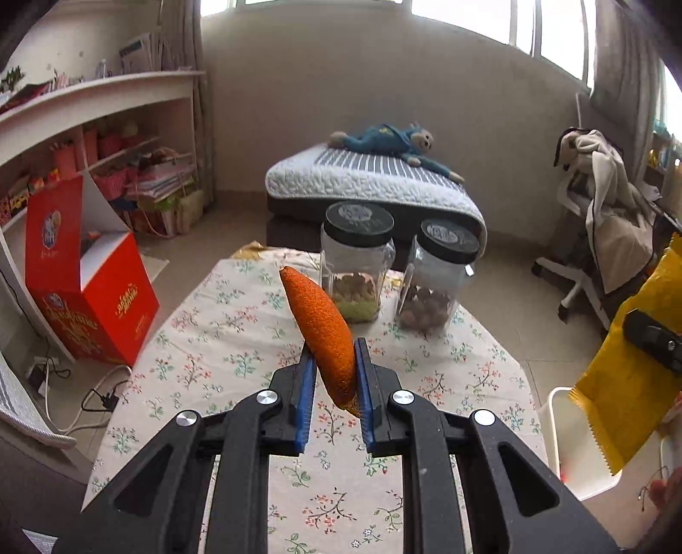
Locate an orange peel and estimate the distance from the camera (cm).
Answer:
(321,329), 10.6 cm

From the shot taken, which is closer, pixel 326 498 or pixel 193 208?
pixel 326 498

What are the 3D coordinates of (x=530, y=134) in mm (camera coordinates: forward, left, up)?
(879, -899, 679)

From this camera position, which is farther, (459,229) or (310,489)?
(459,229)

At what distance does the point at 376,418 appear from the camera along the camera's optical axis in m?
0.070

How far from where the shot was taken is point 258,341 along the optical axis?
0.362 metres

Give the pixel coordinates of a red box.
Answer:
(83, 290)

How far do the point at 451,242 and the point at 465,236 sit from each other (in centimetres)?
4.2

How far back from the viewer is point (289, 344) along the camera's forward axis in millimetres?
363

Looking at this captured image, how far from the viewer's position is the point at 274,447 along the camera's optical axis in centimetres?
6.4

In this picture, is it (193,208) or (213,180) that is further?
(213,180)

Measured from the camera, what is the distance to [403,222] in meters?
0.615

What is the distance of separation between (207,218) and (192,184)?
20.0 cm

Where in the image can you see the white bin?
(560, 428)

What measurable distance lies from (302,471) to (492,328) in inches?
31.00

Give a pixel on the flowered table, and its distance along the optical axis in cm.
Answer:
[238, 333], 36.6 cm

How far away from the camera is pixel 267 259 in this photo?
49.3 cm

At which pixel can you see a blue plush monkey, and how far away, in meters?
[384,140], 0.798 meters

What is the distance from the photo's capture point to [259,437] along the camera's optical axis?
61mm

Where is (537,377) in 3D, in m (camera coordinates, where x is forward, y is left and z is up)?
(0.629, -0.634, -0.315)

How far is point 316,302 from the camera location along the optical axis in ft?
0.364

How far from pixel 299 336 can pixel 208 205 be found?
3.739 ft
